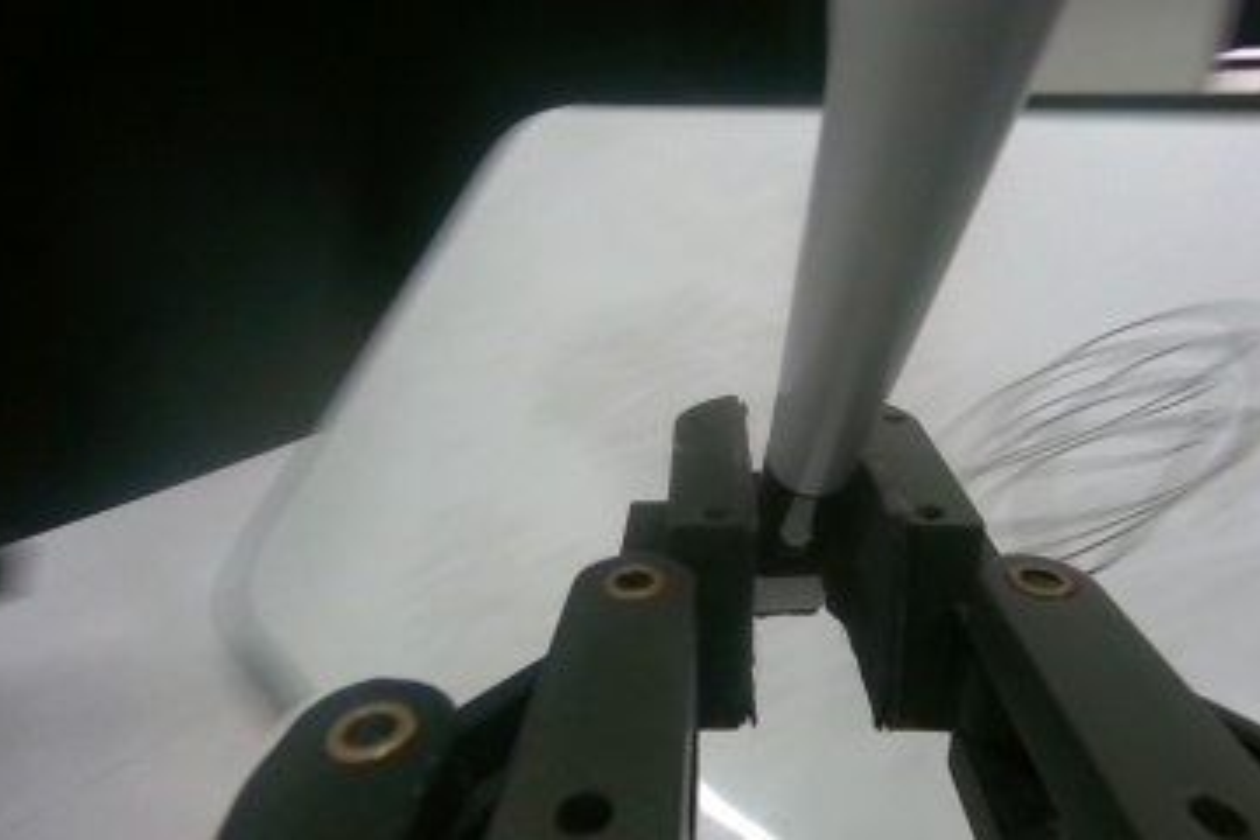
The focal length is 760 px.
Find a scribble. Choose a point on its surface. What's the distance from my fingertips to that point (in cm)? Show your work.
Where the fingertips would meet: pixel (782, 477), depth ≈ 11.2 cm
Scribble: pixel (1139, 418), depth ≈ 18.8 cm
Forward = object depth − fingertip depth = 18.8 − 11.2 = 7.6 cm
Right of the fingertips ≈ 9.5 cm
Down from the fingertips ≈ -0.9 cm
Total distance = √(forward² + right² + down²) = √(7.6² + 9.5² + (-0.9)²) = 12.2 cm
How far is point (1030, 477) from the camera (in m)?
0.195
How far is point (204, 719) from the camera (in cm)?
33.6
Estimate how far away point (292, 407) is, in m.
0.589
